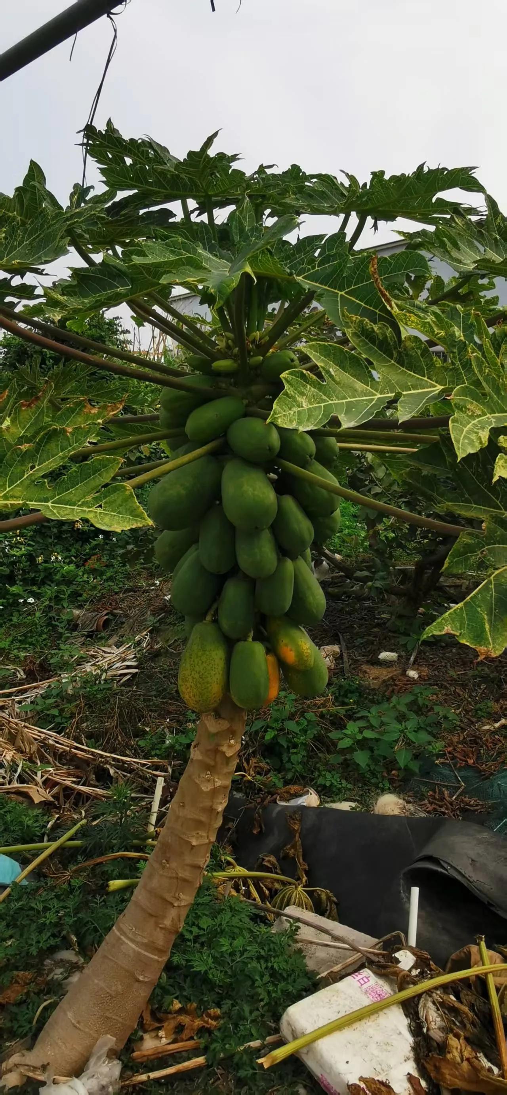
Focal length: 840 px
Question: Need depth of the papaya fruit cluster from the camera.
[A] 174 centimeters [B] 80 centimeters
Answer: A

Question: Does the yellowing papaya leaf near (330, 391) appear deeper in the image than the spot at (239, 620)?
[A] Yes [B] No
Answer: B

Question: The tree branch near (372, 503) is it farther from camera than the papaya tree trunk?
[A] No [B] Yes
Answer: A

